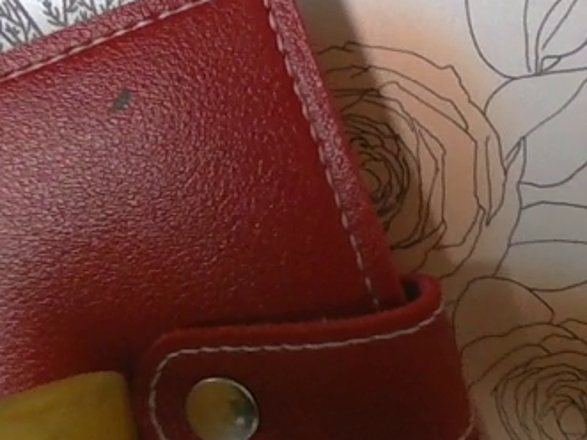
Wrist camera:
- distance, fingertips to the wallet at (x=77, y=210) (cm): 5
